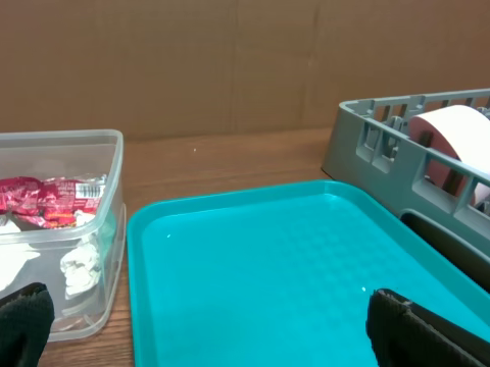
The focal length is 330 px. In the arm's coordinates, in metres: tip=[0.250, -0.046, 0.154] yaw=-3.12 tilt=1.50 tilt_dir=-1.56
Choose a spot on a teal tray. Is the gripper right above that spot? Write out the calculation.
Teal tray: at (261, 263)
Where the gripper would land: below the image
Offset right in the image ≈ 0.057 m
Offset up in the image ≈ 0.186 m
Image right, in the arm's axes = (cos(yaw), sin(yaw)) = (cos(-3.12), sin(-3.12)) = (-1.000, -0.022)
Image up, in the arm's axes = (-sin(yaw), cos(yaw)) = (0.022, -1.000)
Move = offset right × image right + offset up × image up = 0.057 × (-1.000, -0.022) + 0.186 × (0.022, -1.000) = (-0.053, -0.187) m
New position = tip + move = (0.250, -0.046) + (-0.053, -0.187) = (0.197, -0.233) m
Length of the move = √((-0.053)² + (-0.187)²) = 0.194 m
Lined up (within 0.02 m)? 0.194 ≥ 0.02, so no
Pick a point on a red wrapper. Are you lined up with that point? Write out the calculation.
Red wrapper: at (43, 202)
Where the gripper would land: below the image
Offset right in the image ≈ -0.187 m
Offset up in the image ≈ 0.250 m
Image right, in the arm's axes = (cos(yaw), sin(yaw)) = (cos(-3.12), sin(-3.12)) = (-1.000, -0.022)
Image up, in the arm's axes = (-sin(yaw), cos(yaw)) = (0.022, -1.000)
Move = offset right × image right + offset up × image up = -0.187 × (-1.000, -0.022) + 0.250 × (0.022, -1.000) = (0.193, -0.246) m
New position = tip + move = (0.250, -0.046) + (0.193, -0.246) = (0.443, -0.292) m
Length of the move = √(0.193² + (-0.246)²) = 0.313 m
Lined up (within 0.02 m)? 0.313 ≥ 0.02, so no
